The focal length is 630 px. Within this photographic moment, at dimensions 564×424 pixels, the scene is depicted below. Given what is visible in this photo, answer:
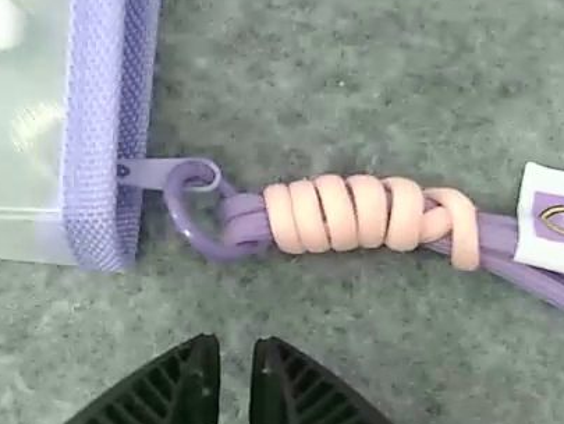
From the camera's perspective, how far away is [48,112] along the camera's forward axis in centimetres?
15.0

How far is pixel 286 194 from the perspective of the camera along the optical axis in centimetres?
13.6

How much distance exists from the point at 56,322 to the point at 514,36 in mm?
128

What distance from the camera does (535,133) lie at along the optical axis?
15.3 centimetres

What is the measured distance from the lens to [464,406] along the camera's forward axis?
5.47 inches

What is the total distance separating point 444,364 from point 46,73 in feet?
0.38

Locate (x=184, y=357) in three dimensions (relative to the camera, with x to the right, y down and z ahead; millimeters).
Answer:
(-19, 29, 122)

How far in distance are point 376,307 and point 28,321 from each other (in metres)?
0.08

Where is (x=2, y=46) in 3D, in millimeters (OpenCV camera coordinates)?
(-67, -39, 152)

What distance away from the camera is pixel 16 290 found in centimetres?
14.2

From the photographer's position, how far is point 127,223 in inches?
5.26

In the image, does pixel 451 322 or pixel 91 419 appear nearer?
pixel 91 419

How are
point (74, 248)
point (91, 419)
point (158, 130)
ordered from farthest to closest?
point (158, 130) → point (74, 248) → point (91, 419)

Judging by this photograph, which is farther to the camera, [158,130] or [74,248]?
[158,130]

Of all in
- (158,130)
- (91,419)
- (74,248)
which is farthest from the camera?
(158,130)

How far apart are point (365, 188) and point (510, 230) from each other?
3.4 cm

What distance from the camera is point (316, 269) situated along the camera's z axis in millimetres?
145

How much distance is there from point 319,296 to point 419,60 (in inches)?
2.46

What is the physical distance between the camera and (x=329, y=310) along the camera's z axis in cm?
14.3

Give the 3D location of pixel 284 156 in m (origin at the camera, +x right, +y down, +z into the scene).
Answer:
(0.001, -0.013, 0.150)

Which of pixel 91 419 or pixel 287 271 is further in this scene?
pixel 287 271

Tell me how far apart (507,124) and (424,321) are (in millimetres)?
51

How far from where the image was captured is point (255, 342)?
141 mm
